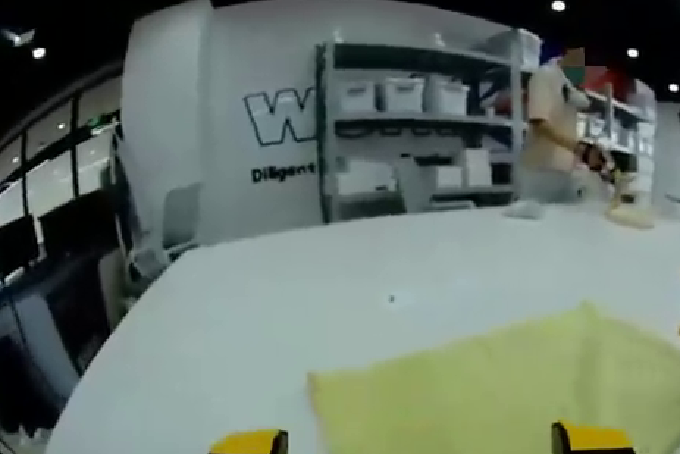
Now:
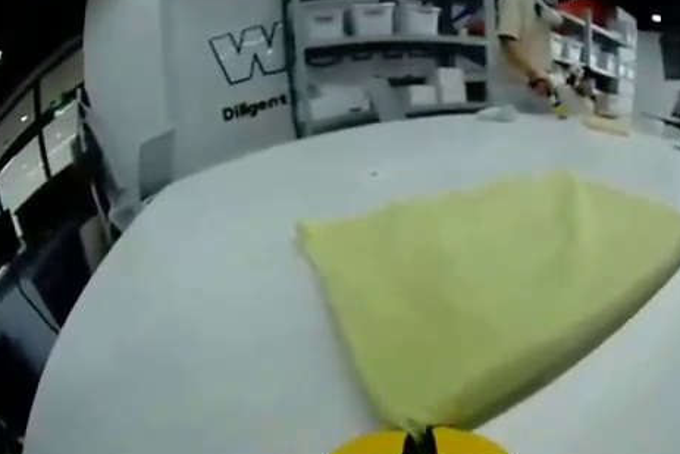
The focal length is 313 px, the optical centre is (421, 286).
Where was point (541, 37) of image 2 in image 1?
[568, 121]
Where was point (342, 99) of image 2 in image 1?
[369, 175]
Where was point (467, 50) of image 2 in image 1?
[494, 130]
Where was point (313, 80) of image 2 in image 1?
[342, 152]
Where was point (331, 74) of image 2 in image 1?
[359, 146]
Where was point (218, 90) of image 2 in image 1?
[248, 149]
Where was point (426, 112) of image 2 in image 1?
[452, 196]
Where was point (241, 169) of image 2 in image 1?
[261, 256]
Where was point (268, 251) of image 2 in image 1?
[278, 392]
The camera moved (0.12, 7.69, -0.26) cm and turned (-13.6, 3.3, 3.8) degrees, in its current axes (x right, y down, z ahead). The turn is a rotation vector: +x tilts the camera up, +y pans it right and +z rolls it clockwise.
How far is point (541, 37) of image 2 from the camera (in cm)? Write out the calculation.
Match in image 1: (568, 121)
Lens distortion: too large to triangulate
Depth by eye ~ 108.6 cm
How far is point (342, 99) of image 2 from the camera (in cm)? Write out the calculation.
Match in image 1: (369, 175)
Lens distortion: too large to triangulate
Depth by eye ~ 182.2 cm
